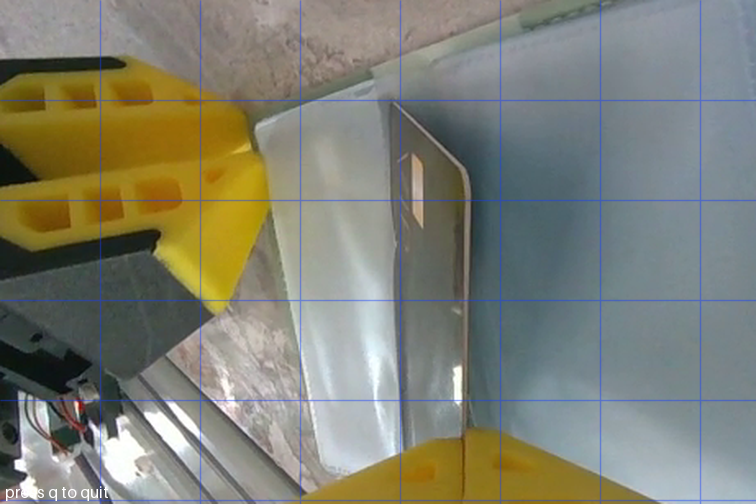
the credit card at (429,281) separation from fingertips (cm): 4
